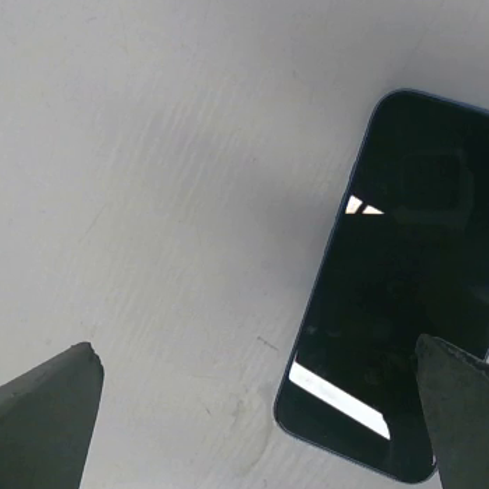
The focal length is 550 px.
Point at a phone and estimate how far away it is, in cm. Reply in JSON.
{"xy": [454, 183], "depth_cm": 19.8}
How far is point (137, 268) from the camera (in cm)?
24.4
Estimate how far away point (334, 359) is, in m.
0.22
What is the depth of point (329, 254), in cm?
21.5
